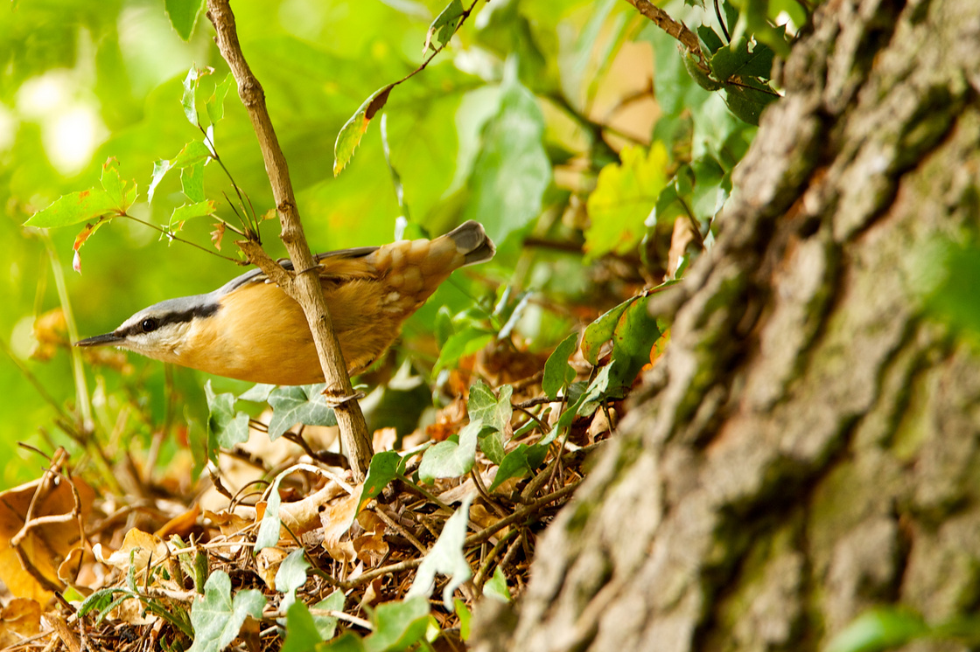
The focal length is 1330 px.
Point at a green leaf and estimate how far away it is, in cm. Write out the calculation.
Position in the image: (503, 157)
Opposite edges: (505, 238), (509, 64)
Size in pixels = √((509 - 505)² + (238 - 64)²) = 174 px
Real size ≈ 6.1 cm
Depth = focal length × real size / size in pixels = 1330 × 6.1 / 174 = 46.6 cm
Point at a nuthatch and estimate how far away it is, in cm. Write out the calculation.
Position in the image: (281, 326)
Opposite edges: (80, 345), (496, 249)
Size in pixels = √((496 - 80)² + (345 - 249)²) = 427 px
Real size ≈ 14.6 cm
Depth = focal length × real size / size in pixels = 1330 × 14.6 / 427 = 45.5 cm
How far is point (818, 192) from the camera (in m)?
0.241
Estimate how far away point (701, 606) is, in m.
0.230
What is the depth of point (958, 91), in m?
0.232
